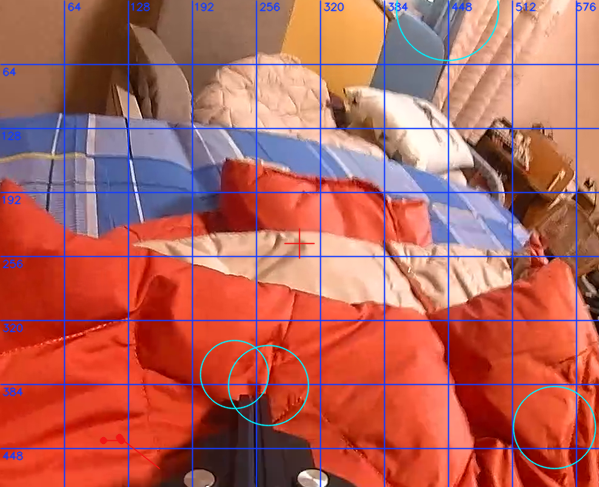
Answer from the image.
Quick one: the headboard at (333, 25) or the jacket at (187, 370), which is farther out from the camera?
The headboard
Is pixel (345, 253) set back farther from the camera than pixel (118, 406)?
Yes
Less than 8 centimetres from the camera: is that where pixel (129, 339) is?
No
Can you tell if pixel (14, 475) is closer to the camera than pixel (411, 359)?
Yes
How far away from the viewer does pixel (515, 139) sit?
202.6 centimetres
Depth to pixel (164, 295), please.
12.7 centimetres
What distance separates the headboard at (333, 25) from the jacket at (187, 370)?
122.1 centimetres
